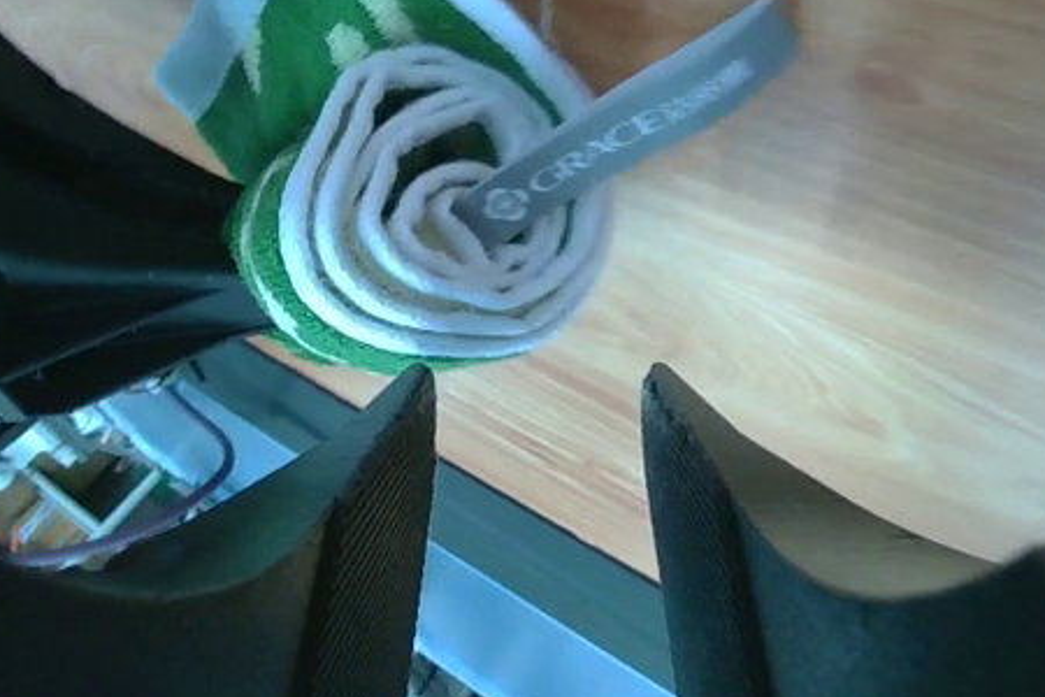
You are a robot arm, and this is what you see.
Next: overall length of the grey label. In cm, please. 5.8 cm
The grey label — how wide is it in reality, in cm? 1.1 cm
